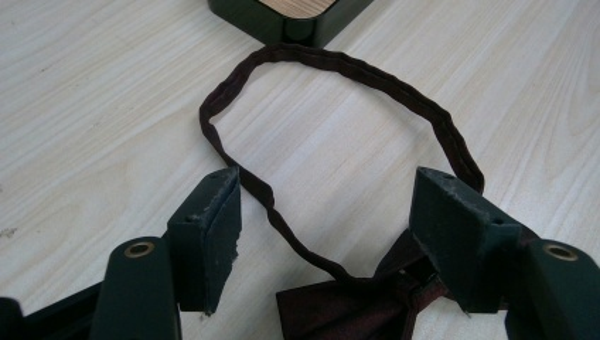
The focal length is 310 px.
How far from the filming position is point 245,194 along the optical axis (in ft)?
0.523

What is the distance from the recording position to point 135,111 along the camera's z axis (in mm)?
179

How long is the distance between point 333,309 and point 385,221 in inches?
2.01

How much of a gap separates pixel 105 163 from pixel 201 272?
12.8cm

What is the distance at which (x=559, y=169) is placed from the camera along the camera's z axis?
0.174 metres

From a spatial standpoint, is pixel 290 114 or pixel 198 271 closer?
pixel 198 271

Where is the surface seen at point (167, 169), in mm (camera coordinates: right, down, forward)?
(-71, 0, 164)

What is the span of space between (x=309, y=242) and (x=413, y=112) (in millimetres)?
103

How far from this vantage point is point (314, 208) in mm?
158

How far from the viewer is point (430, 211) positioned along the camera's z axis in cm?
8.9

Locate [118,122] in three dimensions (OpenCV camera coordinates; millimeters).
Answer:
(-104, -27, 175)

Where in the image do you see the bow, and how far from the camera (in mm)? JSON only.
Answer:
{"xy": [345, 309], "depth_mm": 132}

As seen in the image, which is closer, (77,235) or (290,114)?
(77,235)

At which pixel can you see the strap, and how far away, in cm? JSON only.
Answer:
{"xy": [333, 64], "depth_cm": 19.5}

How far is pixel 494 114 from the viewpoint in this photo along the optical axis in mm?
189

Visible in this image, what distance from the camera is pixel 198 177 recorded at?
16.2 cm

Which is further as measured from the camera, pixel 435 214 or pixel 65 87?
pixel 65 87

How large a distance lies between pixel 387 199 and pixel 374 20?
136mm

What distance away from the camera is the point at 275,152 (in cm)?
17.1
